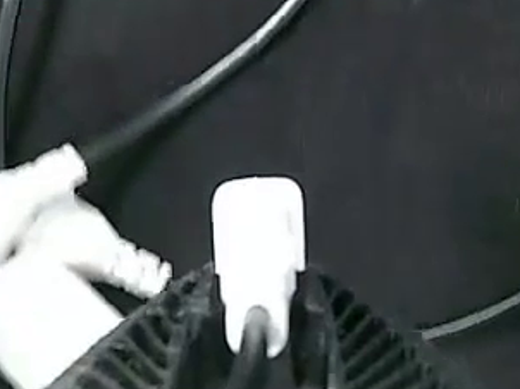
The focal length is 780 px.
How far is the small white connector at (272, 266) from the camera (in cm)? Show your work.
True size ≈ 1.6 cm
Endpoints: (214, 266), (305, 266)
Size in pixels = 305 - 214 = 91 px
Distance from the camera = focal length × true size / size in pixels = 780 × 1.6 / 91 = 13.7 cm
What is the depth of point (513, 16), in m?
0.21
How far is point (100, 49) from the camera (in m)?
0.22
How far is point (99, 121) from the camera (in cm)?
21.9
